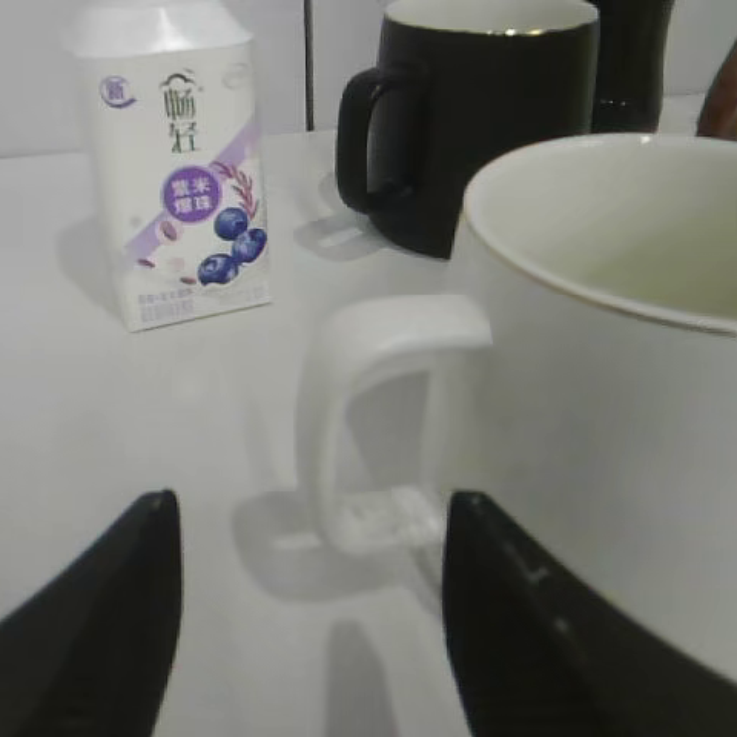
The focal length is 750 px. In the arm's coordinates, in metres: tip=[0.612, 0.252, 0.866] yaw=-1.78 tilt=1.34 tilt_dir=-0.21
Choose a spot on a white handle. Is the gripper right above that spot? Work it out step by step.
White handle: pixel (376, 341)
Going straight down, the gripper lands at: (307, 701)
Error right in the image ≈ 0.012 m
Error up in the image ≈ 0.024 m
Image right, in the arm's axes = (cos(yaw), sin(yaw)) = (cos(-1.78), sin(-1.78)) = (-0.208, -0.978)
Image up, in the arm's axes = (-sin(yaw), cos(yaw)) = (0.978, -0.208)
Move = error right × image right + error up × image up = 0.012 × (-0.208, -0.978) + 0.024 × (0.978, -0.208) = (0.021, -0.017) m
Target = tip + move = (0.612, 0.252) + (0.021, -0.017) = (0.633, 0.235) m
Distance to move = √(0.021² + (-0.017)²) = 0.027 m
Lined up (within 0.02 m)? 0.027 ≥ 0.02, so no
